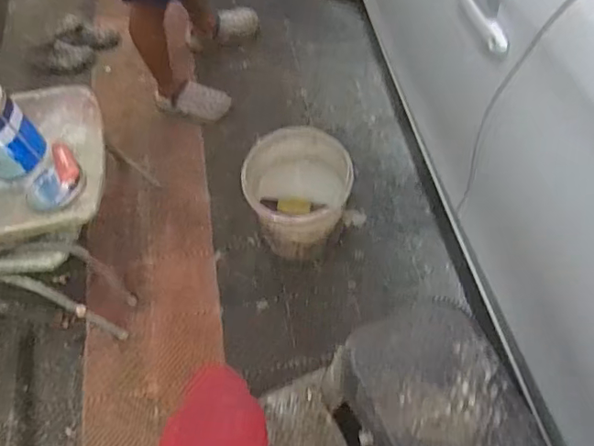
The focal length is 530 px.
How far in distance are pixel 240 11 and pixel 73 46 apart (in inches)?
26.07

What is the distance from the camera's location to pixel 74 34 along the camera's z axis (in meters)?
2.102

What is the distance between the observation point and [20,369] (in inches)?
58.78

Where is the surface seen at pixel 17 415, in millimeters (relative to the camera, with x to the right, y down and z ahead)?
(-772, 531, 1438)

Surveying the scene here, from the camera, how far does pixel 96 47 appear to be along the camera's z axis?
2062 millimetres

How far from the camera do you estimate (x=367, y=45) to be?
79.19 inches

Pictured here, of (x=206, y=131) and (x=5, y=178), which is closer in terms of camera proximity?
(x=5, y=178)

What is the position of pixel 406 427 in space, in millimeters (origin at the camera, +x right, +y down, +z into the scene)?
(171, 318, 822)

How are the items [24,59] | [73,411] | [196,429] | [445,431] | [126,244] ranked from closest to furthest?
1. [196,429]
2. [445,431]
3. [73,411]
4. [126,244]
5. [24,59]

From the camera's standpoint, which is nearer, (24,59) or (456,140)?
(456,140)

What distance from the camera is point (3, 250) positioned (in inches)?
48.97

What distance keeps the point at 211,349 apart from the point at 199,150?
731 millimetres

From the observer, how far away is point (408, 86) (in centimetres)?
157.8

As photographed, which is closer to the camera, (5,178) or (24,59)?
(5,178)

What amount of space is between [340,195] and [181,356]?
25.87 inches

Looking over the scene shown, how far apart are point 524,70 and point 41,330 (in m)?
1.442

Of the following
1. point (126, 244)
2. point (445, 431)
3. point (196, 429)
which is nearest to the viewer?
point (196, 429)

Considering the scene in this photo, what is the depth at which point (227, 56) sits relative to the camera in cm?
204.3

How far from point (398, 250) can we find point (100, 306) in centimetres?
92.4

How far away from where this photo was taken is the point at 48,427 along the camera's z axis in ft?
4.673

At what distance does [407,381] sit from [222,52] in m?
1.571

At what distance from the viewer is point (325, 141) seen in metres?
1.513

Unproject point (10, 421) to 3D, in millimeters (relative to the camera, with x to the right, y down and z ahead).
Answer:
(-787, 545, 1428)
